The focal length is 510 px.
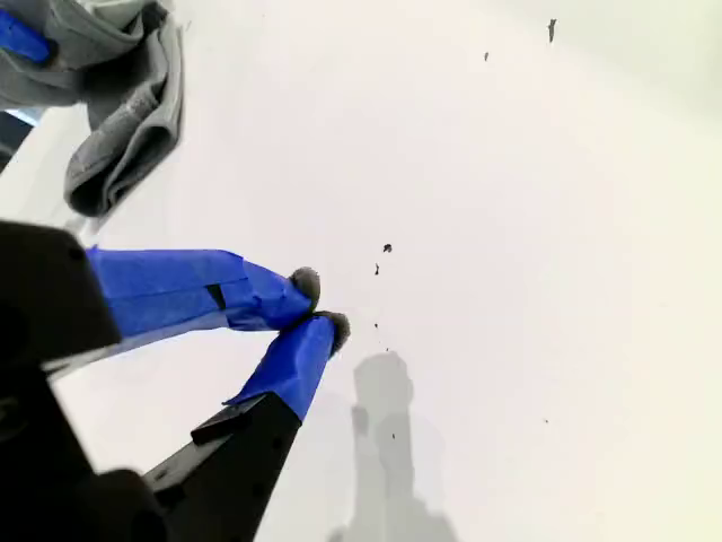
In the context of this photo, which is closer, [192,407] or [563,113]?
[563,113]

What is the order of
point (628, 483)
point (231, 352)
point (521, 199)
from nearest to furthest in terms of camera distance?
point (628, 483) < point (521, 199) < point (231, 352)

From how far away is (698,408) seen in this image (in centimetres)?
11.5

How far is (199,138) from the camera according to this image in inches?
11.98

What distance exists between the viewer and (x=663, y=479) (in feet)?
0.38

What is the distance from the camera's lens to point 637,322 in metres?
0.13

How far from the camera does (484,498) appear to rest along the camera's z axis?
13.7 centimetres

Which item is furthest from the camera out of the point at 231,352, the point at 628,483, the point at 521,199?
the point at 231,352

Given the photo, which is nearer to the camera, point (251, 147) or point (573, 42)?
point (573, 42)

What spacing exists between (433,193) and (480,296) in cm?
4.5

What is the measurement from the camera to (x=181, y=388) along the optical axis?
0.23 meters

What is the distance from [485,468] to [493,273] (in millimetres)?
56

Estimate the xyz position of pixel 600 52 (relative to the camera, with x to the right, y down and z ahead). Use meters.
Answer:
(0.074, -0.069, 0.161)

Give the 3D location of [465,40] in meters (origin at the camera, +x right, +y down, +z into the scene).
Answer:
(0.039, -0.089, 0.199)

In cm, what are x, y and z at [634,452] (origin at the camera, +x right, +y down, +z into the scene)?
(6.3, 4.3, 12.0)

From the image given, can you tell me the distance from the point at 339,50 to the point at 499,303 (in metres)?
0.16

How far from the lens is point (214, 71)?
0.32 meters

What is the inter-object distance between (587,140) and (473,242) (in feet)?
0.15

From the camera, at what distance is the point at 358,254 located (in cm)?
19.5

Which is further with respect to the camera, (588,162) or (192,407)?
(192,407)

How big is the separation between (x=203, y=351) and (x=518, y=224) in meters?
0.15

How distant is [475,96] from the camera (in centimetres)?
18.6

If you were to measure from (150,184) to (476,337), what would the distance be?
0.817ft
